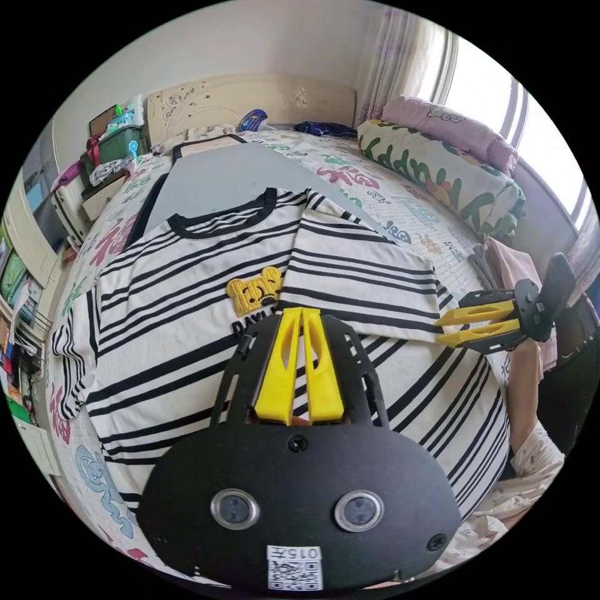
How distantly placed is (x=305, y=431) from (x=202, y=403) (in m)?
0.183

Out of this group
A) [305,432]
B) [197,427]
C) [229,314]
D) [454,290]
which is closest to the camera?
[305,432]

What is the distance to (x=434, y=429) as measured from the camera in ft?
0.557

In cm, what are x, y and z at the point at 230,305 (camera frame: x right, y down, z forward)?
(-10.2, 0.1, 23.2)

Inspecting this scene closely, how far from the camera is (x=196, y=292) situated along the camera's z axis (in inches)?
9.32

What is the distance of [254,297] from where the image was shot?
0.778 feet

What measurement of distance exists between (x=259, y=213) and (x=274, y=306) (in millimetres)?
225

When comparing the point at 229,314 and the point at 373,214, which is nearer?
the point at 229,314

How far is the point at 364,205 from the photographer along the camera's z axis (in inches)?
17.27

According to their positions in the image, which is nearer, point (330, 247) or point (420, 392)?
point (420, 392)

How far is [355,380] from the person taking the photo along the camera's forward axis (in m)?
0.072

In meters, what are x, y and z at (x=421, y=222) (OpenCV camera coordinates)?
(0.387, -0.273, 0.464)

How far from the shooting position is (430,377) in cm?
20.8

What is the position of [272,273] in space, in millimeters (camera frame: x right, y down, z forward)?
(-47, -48, 263)

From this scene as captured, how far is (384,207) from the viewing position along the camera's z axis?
1.499 ft

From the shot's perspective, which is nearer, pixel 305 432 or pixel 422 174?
pixel 305 432

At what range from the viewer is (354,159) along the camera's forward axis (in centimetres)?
79.2

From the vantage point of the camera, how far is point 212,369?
18.9 centimetres

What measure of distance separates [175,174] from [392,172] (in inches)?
44.71

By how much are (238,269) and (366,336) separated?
0.706 ft

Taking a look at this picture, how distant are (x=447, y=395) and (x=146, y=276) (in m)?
0.541

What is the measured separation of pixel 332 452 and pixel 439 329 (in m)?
0.297

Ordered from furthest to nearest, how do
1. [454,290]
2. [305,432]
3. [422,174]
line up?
[422,174] > [454,290] > [305,432]
